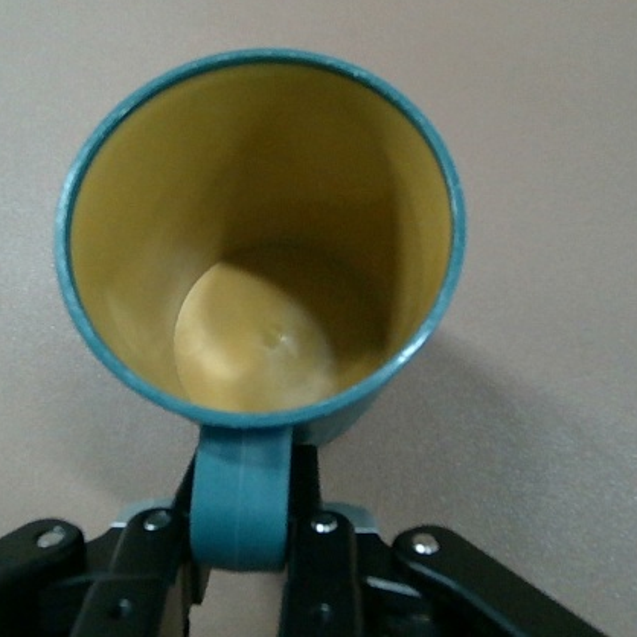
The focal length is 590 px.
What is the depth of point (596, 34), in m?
0.248
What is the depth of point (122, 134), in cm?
12.6
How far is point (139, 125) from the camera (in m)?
0.128
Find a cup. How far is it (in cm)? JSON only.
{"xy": [259, 249], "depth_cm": 20.4}
